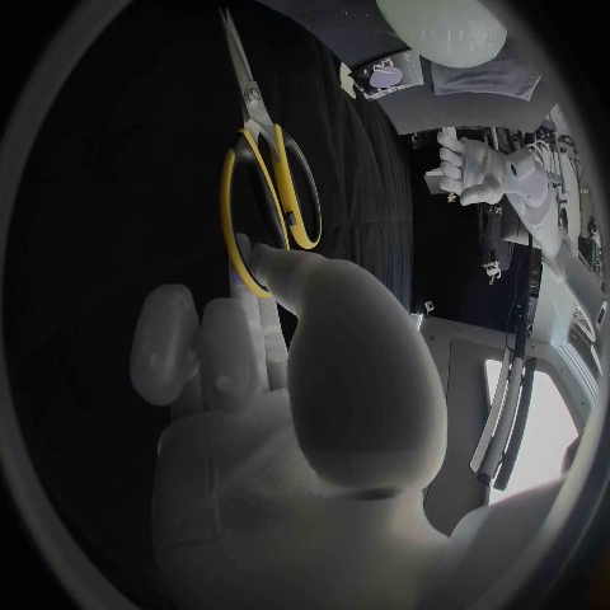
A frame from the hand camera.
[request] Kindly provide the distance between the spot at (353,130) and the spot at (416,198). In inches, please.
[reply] around 74.3 in
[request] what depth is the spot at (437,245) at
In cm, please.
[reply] around 198.0 cm
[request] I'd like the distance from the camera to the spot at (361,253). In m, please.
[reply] around 0.992 m
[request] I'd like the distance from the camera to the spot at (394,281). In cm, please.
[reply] around 161.5 cm
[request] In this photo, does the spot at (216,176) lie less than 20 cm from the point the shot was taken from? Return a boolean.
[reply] false
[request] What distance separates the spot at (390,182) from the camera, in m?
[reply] around 1.266 m
